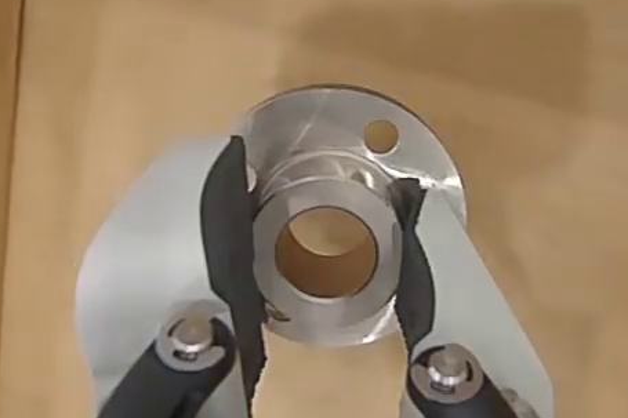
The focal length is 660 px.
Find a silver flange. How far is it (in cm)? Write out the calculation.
Position in the image: (325, 152)
Endpoints: (340, 87), (374, 339)
Size in the image = √((374 − 340)² + (339 − 87)²) = 254 px
Actual size ≈ 5.1 cm
Depth = focal length × actual size ÷ size in the image = 660 × 5.1 ÷ 254 = 13.3 cm
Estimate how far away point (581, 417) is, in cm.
16.4
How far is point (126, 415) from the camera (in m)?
0.079
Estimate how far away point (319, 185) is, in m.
0.122
